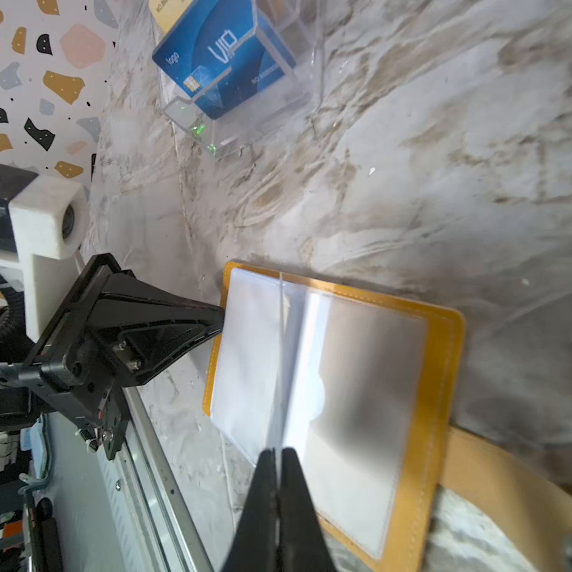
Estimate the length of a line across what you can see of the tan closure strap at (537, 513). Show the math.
Real span ≈ 2.2 cm
Opposite edges: (515, 547), (557, 486)
Span in pixels = √((557 - 515)² + (547 - 486)²) = 74 px
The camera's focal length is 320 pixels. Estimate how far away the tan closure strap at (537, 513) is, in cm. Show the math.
Depth = focal length × real span / span in pixels = 320 × 2.2 / 74 = 9.5 cm
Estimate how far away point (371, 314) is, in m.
0.141
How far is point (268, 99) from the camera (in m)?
0.203
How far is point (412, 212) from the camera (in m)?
0.136
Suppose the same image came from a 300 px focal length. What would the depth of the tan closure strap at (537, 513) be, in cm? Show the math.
Depth = focal length × real span / span in pixels = 300 × 2.2 / 74 = 8.9 cm
